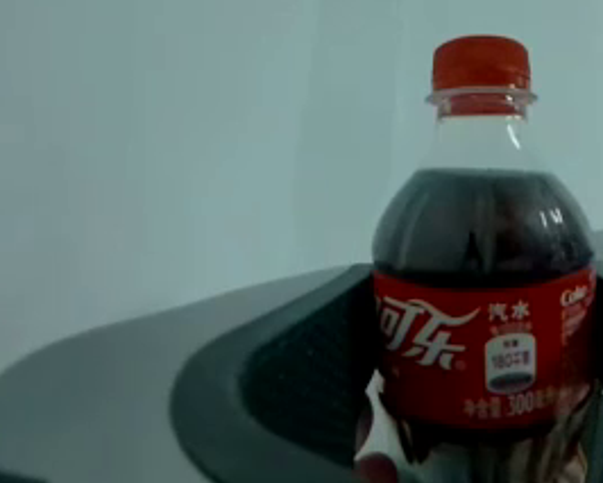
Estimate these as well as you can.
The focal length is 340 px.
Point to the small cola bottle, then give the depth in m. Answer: column 486, row 286, 0.080 m
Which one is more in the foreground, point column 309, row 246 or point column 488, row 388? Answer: point column 488, row 388
